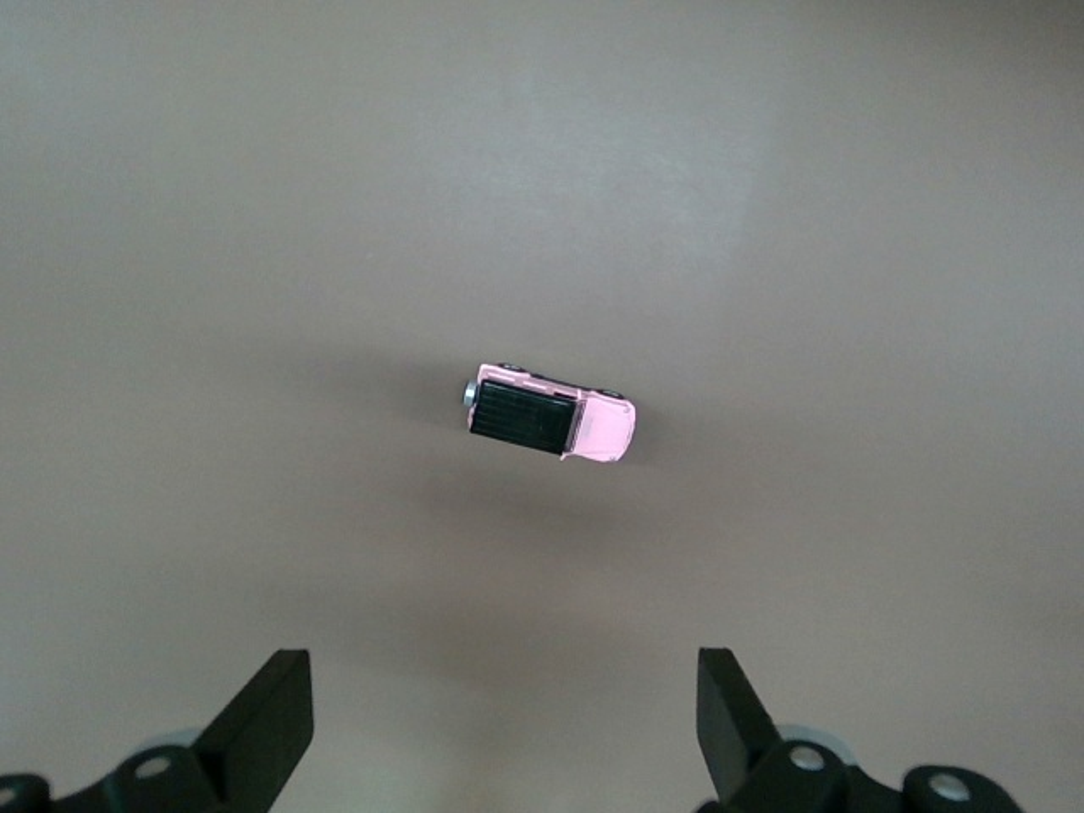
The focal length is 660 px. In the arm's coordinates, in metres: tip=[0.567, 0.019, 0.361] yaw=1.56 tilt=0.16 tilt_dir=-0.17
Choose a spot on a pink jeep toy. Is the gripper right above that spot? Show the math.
Pink jeep toy: at (520, 407)
Spot straight below the gripper: (544, 389)
Offset right in the picture ≈ -0.017 m
Offset up in the picture ≈ -0.011 m
Picture right, in the arm's axes = (cos(yaw), sin(yaw)) = (cos(1.56), sin(1.56)) = (0.011, 1.000)
Picture up, in the arm's axes = (-sin(yaw), cos(yaw)) = (-1.000, 0.011)
Move = offset right × picture right + offset up × picture up = -0.017 × (0.011, 1.000) + (-0.011) × (-1.000, 0.011) = (0.011, -0.017) m
New position = tip + move = (0.567, 0.019) + (0.011, -0.017) = (0.578, 0.002) m
Length of the move = √(0.011² + (-0.017)²) = 0.02025 m
Lined up (within 0.02 m)? 0.02025 ≥ 0.02, so no
